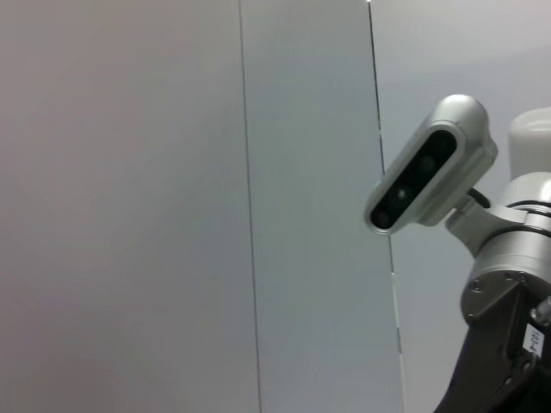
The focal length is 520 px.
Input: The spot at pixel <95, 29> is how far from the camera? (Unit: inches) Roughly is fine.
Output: 19
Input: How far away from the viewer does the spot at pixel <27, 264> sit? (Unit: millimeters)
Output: 411
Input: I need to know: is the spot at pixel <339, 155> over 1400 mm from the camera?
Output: No.
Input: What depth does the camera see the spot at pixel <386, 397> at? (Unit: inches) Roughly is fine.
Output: 34
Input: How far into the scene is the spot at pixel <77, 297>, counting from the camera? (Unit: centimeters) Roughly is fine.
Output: 44
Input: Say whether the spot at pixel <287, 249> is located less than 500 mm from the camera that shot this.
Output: No.
